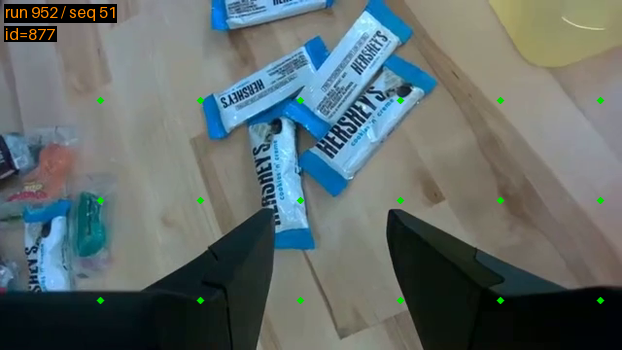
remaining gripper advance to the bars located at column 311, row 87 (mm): 104
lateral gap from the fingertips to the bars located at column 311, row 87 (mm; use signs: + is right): -10
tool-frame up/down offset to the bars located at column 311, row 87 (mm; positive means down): -37
